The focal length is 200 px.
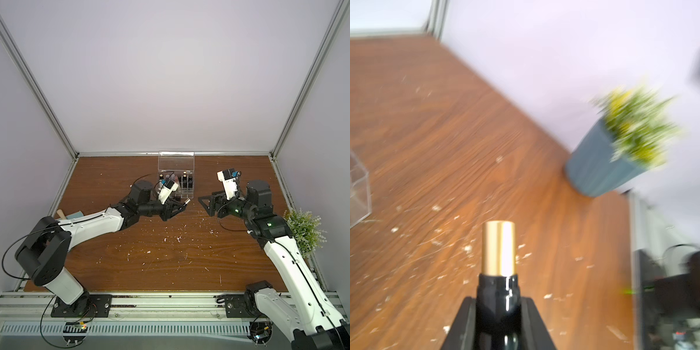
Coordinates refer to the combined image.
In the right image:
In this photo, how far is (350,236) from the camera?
179 millimetres

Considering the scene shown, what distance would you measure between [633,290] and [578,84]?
16.74 inches

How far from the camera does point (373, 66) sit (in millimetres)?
344

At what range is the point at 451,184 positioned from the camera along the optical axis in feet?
0.940

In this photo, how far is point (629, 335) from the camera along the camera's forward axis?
0.313 metres

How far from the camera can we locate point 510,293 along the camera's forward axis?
8.1 centimetres

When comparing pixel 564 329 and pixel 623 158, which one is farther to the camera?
pixel 623 158

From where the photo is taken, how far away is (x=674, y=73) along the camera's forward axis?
0.454 meters

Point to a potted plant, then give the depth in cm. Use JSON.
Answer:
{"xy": [619, 145], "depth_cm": 37.2}

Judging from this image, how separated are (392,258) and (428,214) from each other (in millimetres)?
64

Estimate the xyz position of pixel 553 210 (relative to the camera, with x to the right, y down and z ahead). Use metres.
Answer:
(0.049, 0.064, 0.379)

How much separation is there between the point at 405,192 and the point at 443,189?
0.052 m

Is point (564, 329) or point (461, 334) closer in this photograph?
point (461, 334)

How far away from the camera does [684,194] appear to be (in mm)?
560

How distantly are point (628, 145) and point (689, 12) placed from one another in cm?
24.0

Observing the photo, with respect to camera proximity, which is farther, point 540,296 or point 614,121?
point 614,121

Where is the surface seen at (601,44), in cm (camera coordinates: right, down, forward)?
(15.5, -25.6, 46.6)

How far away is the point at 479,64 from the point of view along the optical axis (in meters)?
0.565
